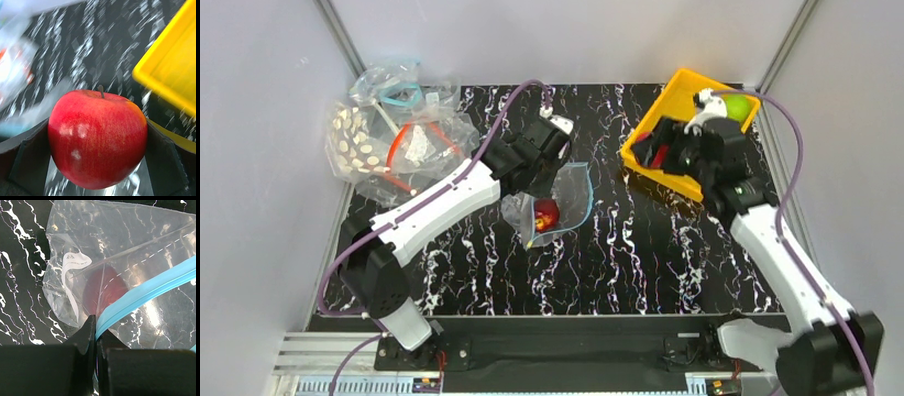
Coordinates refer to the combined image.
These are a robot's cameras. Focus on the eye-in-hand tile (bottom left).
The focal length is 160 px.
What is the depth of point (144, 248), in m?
0.29
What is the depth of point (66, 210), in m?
0.28
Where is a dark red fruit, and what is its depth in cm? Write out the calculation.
Location: (104, 287)
Opposite edges: (83, 305), (117, 275)
Size in pixels = √((117 − 83)² + (305 − 275)²) = 45 px
Physical size ≈ 8.5 cm
Distance from the camera = focal length × physical size ÷ size in pixels = 160 × 8.5 ÷ 45 = 30.2 cm
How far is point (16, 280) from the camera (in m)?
0.32
